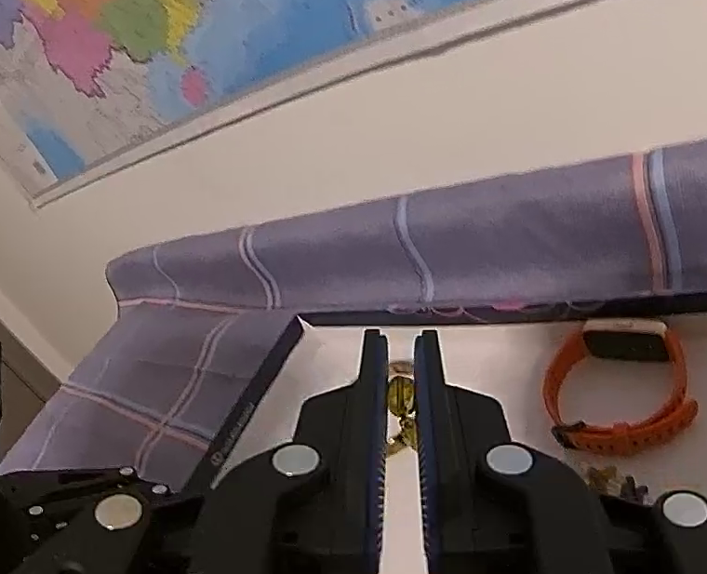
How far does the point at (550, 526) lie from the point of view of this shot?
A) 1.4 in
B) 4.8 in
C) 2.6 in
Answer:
C
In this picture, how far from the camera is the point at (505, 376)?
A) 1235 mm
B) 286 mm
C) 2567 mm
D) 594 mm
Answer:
B
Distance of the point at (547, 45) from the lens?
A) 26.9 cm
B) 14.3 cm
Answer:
A
